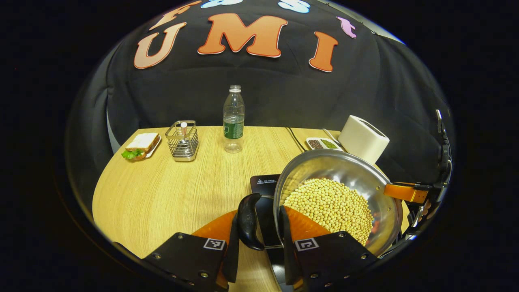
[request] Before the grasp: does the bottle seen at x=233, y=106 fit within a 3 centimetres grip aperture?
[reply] no
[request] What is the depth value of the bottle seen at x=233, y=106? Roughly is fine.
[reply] 34 centimetres
